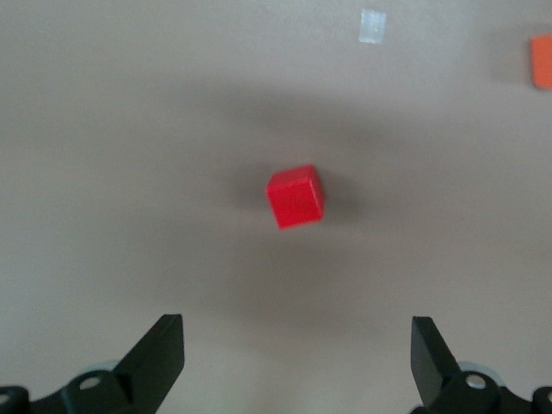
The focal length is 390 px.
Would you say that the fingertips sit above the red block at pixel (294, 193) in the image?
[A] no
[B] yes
A
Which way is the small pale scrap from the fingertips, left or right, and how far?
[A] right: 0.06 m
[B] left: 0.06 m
A
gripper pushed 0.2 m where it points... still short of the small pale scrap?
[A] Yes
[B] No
A
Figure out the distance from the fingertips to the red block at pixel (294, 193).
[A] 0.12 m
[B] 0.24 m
B
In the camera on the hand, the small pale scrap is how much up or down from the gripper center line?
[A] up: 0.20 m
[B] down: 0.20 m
A
